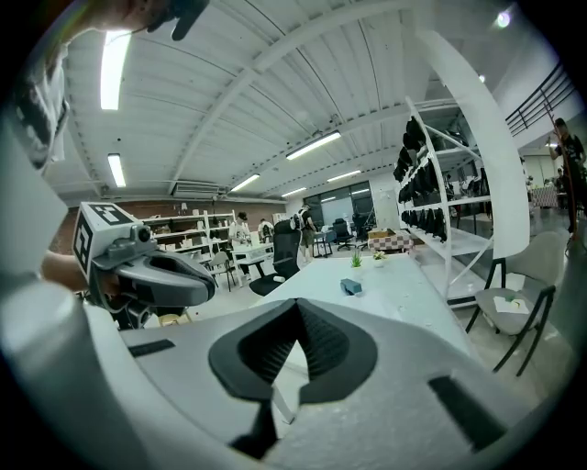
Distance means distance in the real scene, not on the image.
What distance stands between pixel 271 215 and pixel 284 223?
12.919 ft

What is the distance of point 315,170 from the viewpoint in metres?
4.678

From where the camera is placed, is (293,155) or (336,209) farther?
(336,209)

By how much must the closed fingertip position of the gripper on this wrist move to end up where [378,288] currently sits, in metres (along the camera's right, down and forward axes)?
(0.320, 0.166, 0.339)

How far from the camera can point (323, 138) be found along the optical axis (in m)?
2.243

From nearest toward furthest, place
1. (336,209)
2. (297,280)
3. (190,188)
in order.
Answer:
(297,280) < (190,188) < (336,209)

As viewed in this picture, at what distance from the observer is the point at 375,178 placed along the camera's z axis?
4.915 metres

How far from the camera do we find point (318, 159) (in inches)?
152.91

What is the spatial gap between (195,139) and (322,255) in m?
4.138

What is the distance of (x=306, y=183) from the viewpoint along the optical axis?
498.4 cm

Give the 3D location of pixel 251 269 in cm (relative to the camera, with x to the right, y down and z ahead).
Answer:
(-90.7, 82.7, 276.4)

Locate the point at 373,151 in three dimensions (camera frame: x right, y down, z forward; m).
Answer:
(2.459, -2.468, 3.587)

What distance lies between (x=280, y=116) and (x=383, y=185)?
4744 mm

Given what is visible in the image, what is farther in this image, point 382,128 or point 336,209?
point 336,209

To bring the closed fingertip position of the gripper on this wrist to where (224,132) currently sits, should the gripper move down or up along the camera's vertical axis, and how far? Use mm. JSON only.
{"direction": "up", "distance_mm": 1844}

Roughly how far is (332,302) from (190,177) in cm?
448.4

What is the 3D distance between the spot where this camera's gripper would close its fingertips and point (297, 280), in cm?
62.7

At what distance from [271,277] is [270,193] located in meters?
4.059

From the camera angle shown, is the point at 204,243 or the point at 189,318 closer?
the point at 189,318

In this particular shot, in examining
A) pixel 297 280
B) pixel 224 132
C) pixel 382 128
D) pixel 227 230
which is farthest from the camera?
pixel 227 230

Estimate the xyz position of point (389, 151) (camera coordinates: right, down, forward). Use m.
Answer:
(3.030, -2.510, 3.539)

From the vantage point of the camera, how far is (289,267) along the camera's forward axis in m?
1.590

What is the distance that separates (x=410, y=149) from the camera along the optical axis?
1064 millimetres

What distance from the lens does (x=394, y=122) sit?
2175 millimetres

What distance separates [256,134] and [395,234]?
3.106 metres

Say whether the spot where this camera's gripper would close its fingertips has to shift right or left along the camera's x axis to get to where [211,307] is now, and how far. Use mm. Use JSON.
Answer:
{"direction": "left", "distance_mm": 1375}

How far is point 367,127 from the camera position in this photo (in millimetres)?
2448
